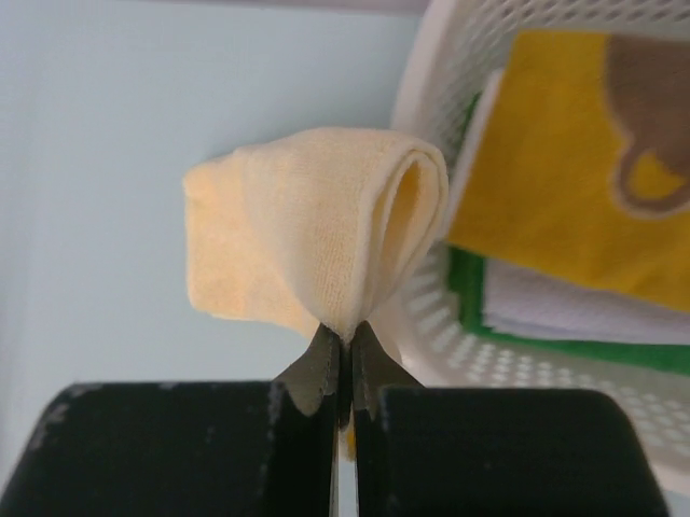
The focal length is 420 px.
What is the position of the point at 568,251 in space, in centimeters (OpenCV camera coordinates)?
(9.9, -0.4, 19.1)

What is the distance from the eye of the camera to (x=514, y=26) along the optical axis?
0.668 feet

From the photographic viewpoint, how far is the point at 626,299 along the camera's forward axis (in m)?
0.193

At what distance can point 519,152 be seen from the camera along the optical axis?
0.197 meters

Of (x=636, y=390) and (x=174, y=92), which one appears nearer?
(x=636, y=390)

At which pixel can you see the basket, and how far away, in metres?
(431, 97), 0.200 metres

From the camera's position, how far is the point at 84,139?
1.133 feet

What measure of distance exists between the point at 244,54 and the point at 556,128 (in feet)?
0.694

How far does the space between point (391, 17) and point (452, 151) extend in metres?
0.103

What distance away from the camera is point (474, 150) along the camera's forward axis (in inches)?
7.86

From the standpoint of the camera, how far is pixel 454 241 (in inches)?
7.93

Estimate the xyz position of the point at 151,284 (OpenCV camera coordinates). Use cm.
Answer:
(-16.3, 2.0, 34.4)

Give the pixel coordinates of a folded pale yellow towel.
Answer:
[313,227]

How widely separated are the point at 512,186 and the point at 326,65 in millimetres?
152

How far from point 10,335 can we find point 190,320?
0.716 feet

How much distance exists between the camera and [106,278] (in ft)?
1.178

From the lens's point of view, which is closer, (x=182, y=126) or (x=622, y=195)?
(x=622, y=195)

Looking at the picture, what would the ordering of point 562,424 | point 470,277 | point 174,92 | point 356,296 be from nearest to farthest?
point 562,424 < point 356,296 < point 470,277 < point 174,92

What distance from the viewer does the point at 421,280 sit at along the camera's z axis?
22.6cm
